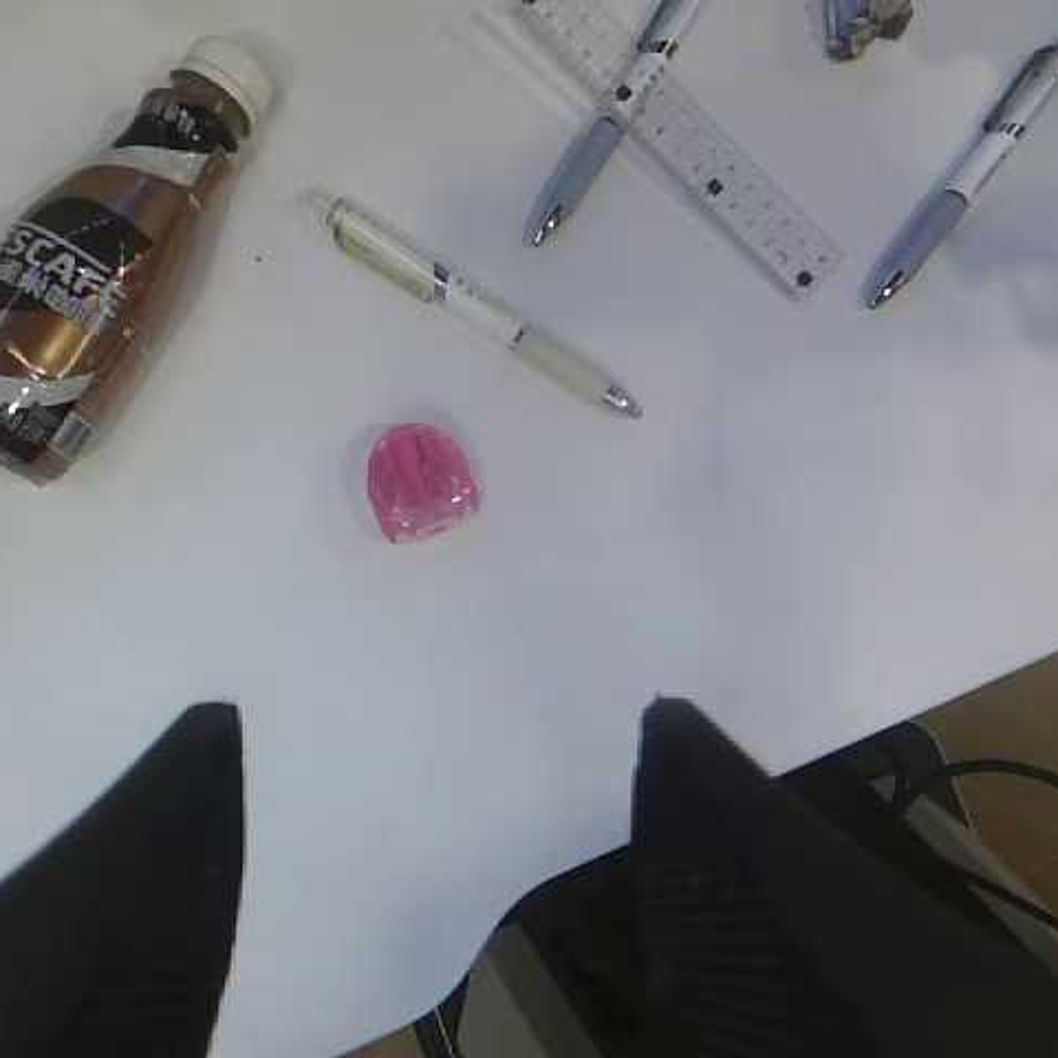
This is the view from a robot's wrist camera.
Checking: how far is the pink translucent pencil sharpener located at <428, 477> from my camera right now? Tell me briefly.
I'd say 15.3 in.
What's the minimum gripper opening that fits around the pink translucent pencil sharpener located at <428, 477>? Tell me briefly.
1.5 in
